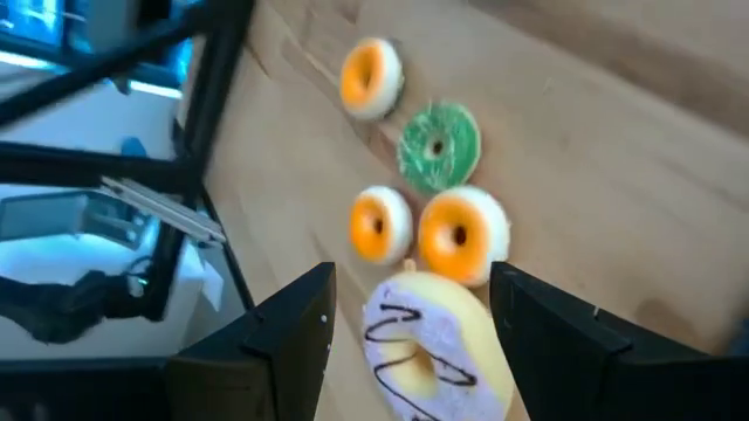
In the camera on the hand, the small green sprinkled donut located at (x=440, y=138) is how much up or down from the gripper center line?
2.2 centimetres up.
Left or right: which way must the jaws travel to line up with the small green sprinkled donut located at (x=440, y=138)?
Right.
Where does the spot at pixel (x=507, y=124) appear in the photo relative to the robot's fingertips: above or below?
Above.
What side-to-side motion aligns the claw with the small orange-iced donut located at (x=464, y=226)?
3.0 centimetres right.
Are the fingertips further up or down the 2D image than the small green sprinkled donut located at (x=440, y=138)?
Down.
